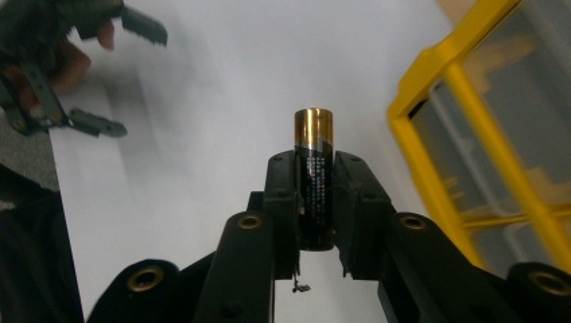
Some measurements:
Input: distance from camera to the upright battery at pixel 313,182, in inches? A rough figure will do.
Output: Its depth is about 4 inches.
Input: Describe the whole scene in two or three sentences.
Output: A black gripper holds a black and gold battery between its two jaws above a white surface. To the right is a yellow-framed object with clear or greyish panels. At the upper left, a hand is partly visible along with dark, jointed finger-like pieces.
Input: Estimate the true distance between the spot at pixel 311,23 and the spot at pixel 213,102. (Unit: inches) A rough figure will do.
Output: About 6 inches.
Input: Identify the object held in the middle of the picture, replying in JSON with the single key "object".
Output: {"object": "battery"}
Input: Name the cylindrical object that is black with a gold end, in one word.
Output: Battery
